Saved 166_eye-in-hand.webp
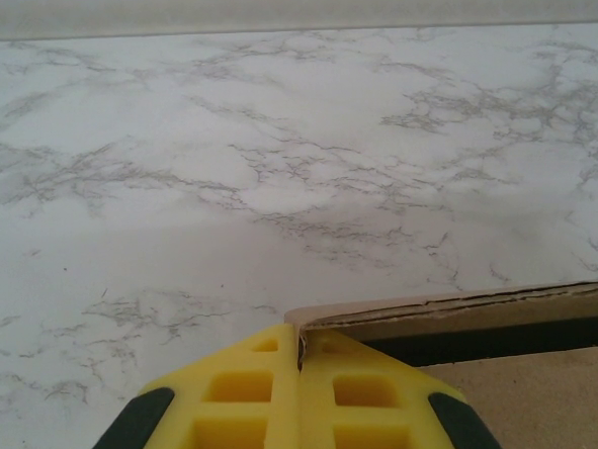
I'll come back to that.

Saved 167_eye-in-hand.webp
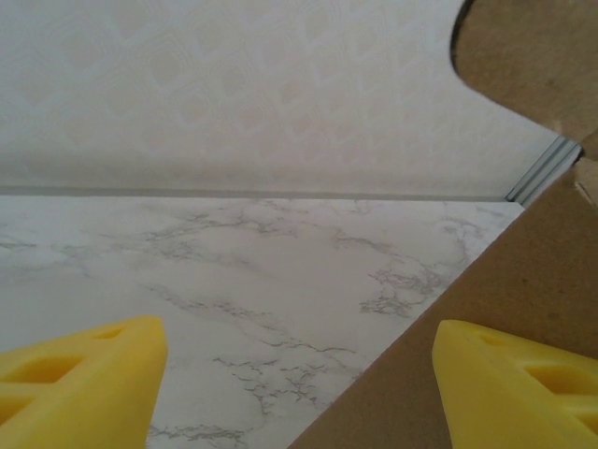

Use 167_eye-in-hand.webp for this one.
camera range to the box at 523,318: 81 mm
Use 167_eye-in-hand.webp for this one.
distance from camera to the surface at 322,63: 377 mm
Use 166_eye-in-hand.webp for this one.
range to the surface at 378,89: 431 mm
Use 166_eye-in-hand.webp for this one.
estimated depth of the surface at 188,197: 332 mm
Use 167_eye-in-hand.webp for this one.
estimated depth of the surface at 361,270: 405 mm
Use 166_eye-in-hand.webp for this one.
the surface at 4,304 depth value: 270 mm
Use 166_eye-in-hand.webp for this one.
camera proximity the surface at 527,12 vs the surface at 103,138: the surface at 103,138
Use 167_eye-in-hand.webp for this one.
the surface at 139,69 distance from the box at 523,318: 331 mm
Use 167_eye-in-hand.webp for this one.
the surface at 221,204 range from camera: 402 mm
